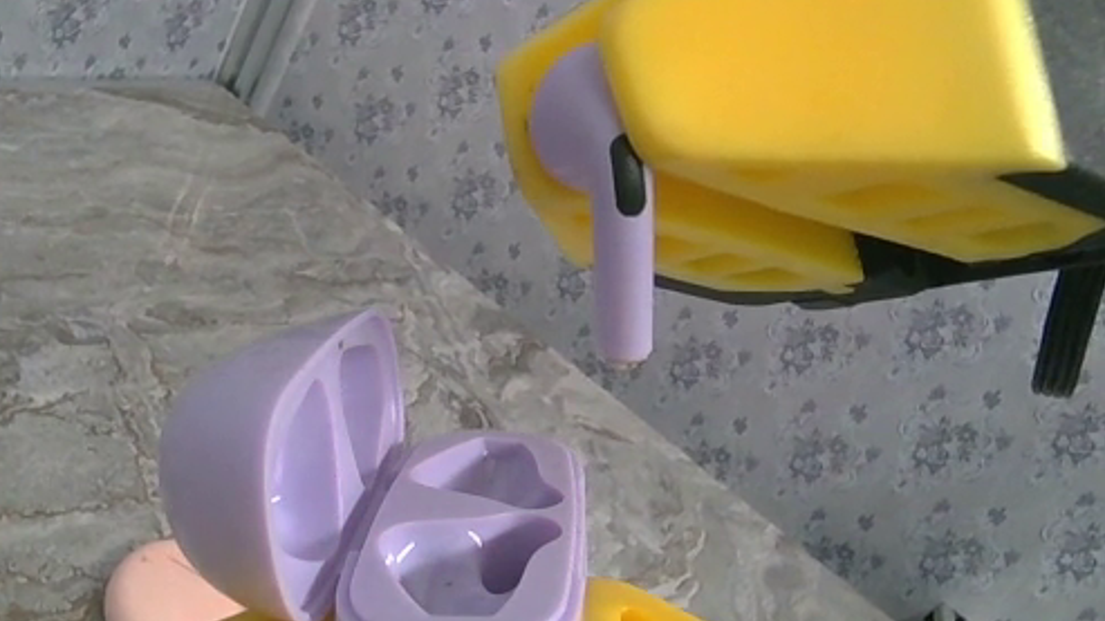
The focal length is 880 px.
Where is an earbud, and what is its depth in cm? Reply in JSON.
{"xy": [579, 140], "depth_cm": 8.7}
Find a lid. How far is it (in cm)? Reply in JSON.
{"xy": [281, 436], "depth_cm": 6.8}
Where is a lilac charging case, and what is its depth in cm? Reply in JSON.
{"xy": [440, 548], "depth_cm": 8.1}
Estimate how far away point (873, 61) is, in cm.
7.8
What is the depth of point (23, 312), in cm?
41.7
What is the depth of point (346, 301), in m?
0.57
